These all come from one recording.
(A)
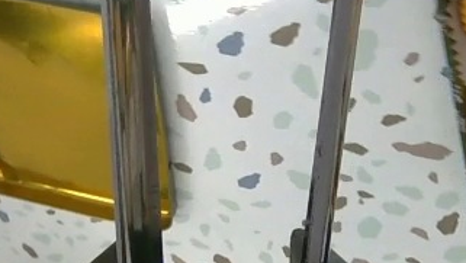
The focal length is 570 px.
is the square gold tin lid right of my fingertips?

No.

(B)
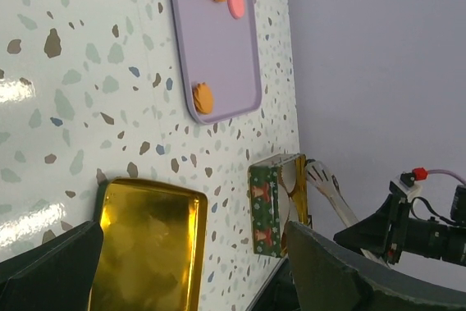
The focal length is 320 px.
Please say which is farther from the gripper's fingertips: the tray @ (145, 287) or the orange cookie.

The orange cookie.

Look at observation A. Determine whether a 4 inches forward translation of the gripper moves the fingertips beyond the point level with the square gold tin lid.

No.

